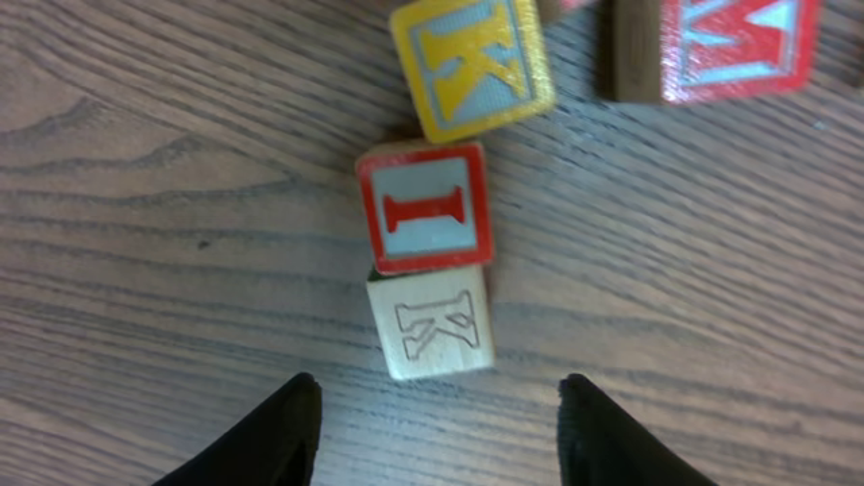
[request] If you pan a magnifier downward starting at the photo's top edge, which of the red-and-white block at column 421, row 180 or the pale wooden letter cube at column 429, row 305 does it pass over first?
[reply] the red-and-white block
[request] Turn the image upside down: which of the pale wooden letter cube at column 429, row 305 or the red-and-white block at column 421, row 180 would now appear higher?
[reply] the pale wooden letter cube
